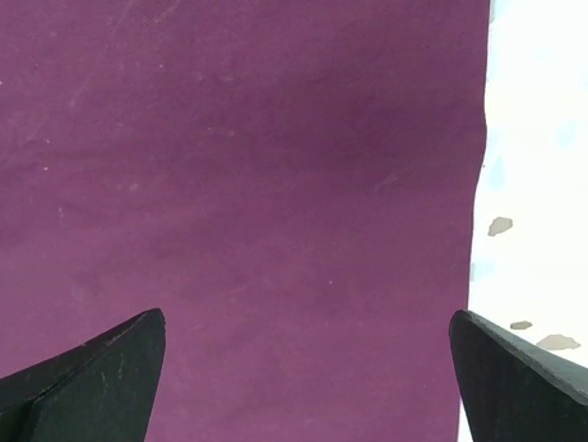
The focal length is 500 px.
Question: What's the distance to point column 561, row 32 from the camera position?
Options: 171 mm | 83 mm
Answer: 171 mm

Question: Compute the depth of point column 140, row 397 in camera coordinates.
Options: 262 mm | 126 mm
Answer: 126 mm

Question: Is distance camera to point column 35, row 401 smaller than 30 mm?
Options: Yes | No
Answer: No

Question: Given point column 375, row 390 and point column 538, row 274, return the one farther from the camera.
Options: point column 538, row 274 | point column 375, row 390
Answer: point column 375, row 390

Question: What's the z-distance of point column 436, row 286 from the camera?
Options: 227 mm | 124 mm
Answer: 227 mm

